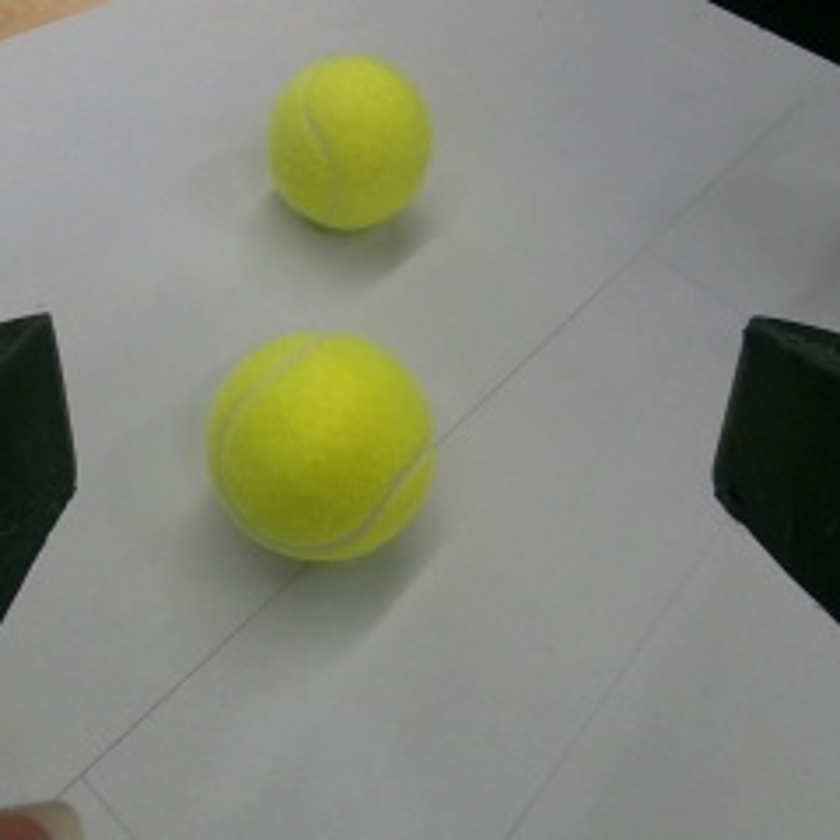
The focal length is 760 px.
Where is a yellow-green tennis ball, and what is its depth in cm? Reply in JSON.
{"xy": [323, 421], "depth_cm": 19.5}
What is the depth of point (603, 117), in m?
0.40
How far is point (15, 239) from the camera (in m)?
0.30
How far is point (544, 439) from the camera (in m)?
0.28
